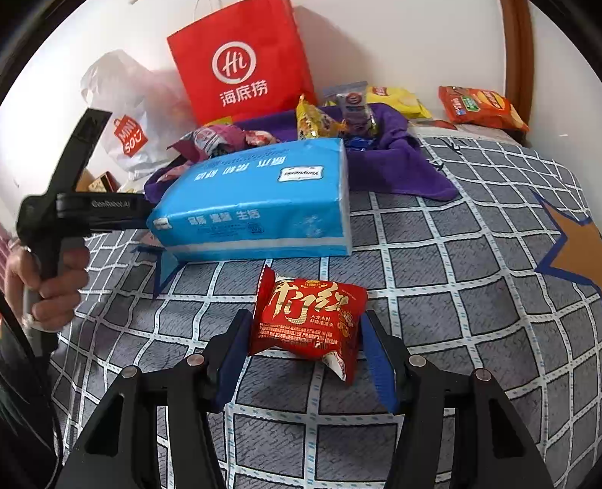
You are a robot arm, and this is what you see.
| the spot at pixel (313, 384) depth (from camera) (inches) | 4.0 |
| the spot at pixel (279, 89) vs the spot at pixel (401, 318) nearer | spot at pixel (401, 318) |
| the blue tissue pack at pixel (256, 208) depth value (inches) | 5.4 |
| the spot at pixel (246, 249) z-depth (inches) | 6.7 |
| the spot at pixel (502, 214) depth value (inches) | 5.9 |
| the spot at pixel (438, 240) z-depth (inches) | 6.0 |
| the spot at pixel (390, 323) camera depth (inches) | 4.8 |
